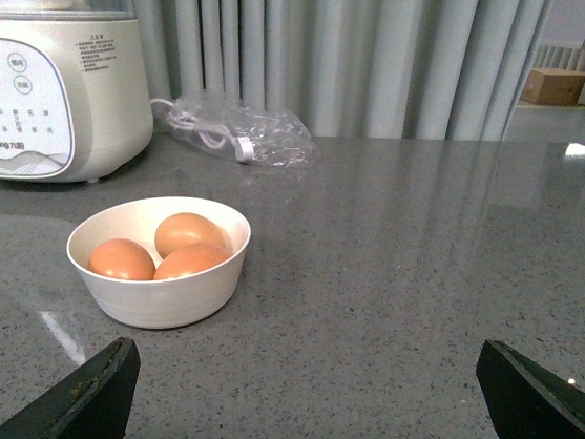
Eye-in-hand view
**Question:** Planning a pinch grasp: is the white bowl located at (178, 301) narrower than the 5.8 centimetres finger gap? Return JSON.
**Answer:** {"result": false}

